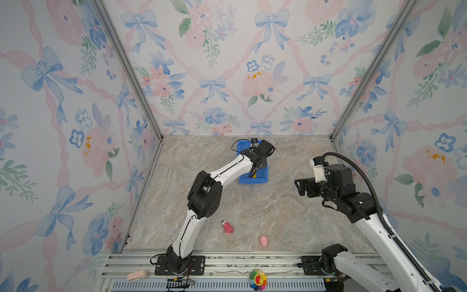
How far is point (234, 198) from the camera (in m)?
0.95
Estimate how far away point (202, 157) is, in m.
1.12
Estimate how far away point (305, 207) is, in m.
0.92
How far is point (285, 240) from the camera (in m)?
0.82
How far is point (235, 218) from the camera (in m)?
0.89
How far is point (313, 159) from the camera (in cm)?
67.0
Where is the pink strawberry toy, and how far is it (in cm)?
(228, 229), 81.8 cm
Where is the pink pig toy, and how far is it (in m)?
(264, 239), 0.808 m
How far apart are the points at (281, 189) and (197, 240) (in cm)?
49.5
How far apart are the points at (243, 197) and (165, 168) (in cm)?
49.0
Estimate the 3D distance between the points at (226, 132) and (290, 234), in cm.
72.9
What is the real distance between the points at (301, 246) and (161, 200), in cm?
71.4
